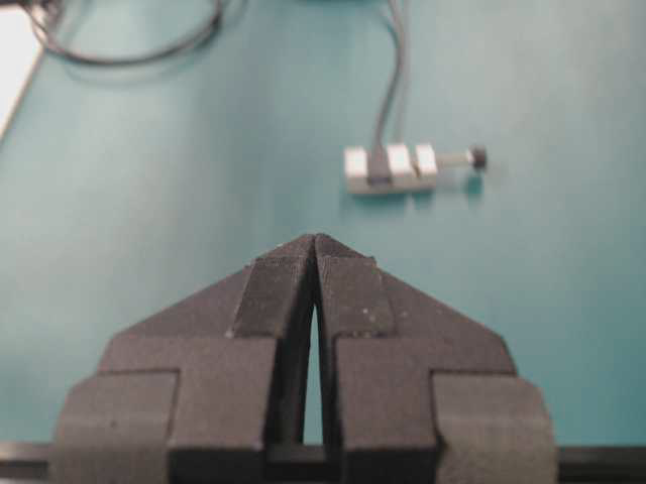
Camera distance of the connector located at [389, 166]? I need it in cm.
45.3 cm
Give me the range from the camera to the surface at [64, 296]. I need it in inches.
16.1 in
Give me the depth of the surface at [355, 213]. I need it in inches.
17.5 in
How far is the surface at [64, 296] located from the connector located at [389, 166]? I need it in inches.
9.0 in
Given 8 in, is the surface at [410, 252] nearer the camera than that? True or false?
False
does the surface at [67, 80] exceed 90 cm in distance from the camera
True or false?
False
